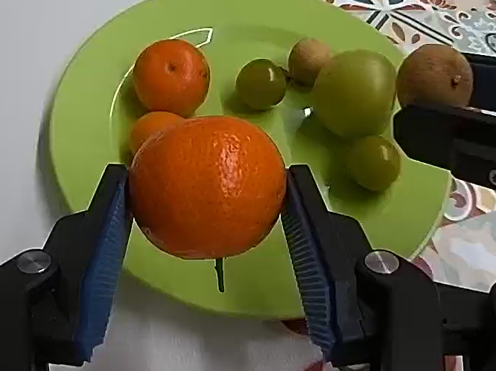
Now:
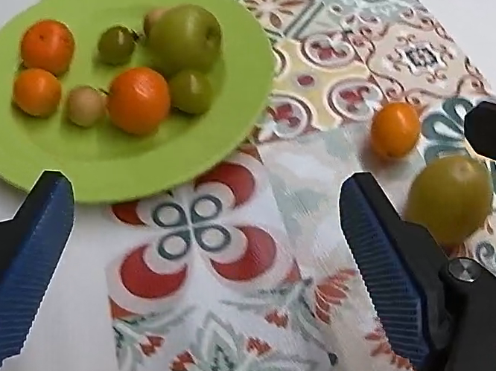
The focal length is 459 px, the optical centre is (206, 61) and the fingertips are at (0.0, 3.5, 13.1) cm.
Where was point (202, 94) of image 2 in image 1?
[389, 170]
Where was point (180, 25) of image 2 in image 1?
[363, 78]
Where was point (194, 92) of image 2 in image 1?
[383, 167]
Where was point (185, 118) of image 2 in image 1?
[362, 195]
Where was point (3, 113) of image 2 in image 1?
[108, 155]
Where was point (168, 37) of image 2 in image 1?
[348, 91]
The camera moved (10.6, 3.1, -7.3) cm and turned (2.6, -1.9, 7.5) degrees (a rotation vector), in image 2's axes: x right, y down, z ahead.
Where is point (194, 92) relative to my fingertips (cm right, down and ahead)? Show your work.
Match in image 1: (383, 167)
Lens distortion: significant, but it mostly cancels in the depth
Without the rotation = (383, 167) rotated by (-2.6, 1.9, -7.5) degrees = (417, 165)
Disparity in x = 417 - 194 = 223 px
Pixels from centre = 417 - 206 = 211 px
Depth = (focal length * move right - pixels from centre * move ahead) / disparity = (459 * 10.6 - 211 * (-7.3)) / 223 = (4865.4 - (-1540.3)) / 223 = 6405.7 / 223 = 28.7 cm
Right of the camera = (x - centre x) * depth / focal length = (194 - 206) * 28.7 / 459 = -0.8 cm
Down from the camera = (y - centre y) * depth / focal length = (92 - 61) * 28.7 / 459 = 1.9 cm
Offset = (right, down, depth) - fingertips = (-0.8, 1.9, 28.7) - (0.0, 3.5, 13.1) = (-0.8, -1.6, 15.6) cm
If I closed now, would that point be between the fingertips? no
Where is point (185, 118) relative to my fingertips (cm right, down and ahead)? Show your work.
Match in image 1: (362, 195)
Lens distortion: significant, but it mostly cancels in the depth
Without the rotation = (362, 195) rotated by (-2.6, 1.9, -7.5) degrees = (399, 196)
Disparity in x = 399 - 185 = 214 px
Pixels from centre = 399 - 206 = 193 px
Depth = (focal length * move right - pixels from centre * move ahead) / disparity = (459 * 10.6 - 193 * (-7.3)) / 214 = (4865.4 - (-1408.9)) / 214 = 6274.3 / 214 = 29.3 cm
Right of the camera = (x - centre x) * depth / focal length = (185 - 206) * 29.3 / 459 = -1.3 cm
Down from the camera = (y - centre y) * depth / focal length = (118 - 61) * 29.3 / 459 = 3.6 cm
Offset = (right, down, depth) - fingertips = (-1.3, 3.6, 29.3) - (0.0, 3.5, 13.1) = (-1.3, 0.1, 16.2) cm
If I closed now, would that point be between the fingertips? no
